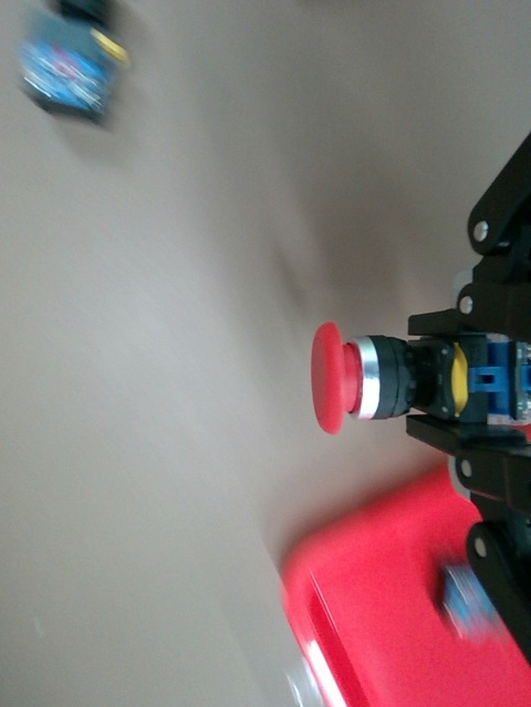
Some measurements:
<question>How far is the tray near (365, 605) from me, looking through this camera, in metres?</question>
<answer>0.293 m</answer>
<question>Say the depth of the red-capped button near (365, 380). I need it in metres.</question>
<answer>0.128 m</answer>
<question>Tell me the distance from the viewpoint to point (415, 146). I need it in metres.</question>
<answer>0.268 m</answer>
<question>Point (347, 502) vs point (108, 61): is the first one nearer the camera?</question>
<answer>no</answer>
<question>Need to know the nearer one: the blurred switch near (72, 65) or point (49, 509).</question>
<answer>the blurred switch near (72, 65)</answer>
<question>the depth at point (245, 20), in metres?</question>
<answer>0.246 m</answer>
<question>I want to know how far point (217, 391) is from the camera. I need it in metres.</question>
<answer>0.266 m</answer>
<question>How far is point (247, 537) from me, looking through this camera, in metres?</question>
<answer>0.278 m</answer>
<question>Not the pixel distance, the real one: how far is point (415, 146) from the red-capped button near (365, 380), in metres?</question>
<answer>0.206 m</answer>
